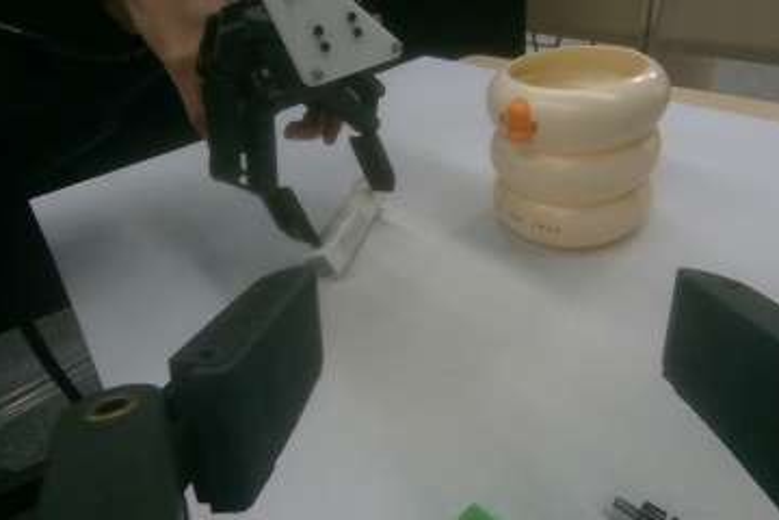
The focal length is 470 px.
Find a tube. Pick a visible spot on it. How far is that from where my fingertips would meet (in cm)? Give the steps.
Where the fingertips would meet: pixel (486, 296), depth ≈ 11.2 cm
Tube: pixel (349, 230), depth ≈ 31.2 cm
Ahead = object depth - fingertip depth = 31.2 - 11.2 = 20.0 cm
Right of the fingertips ≈ -7.4 cm
Down from the fingertips ≈ -2.9 cm
Distance = √(ahead² + right² + down²) = √(20.0² + (-7.4)² + (-2.9)²) = 21.5 cm
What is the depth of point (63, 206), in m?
0.423
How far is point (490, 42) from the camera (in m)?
1.226
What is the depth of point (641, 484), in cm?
17.9
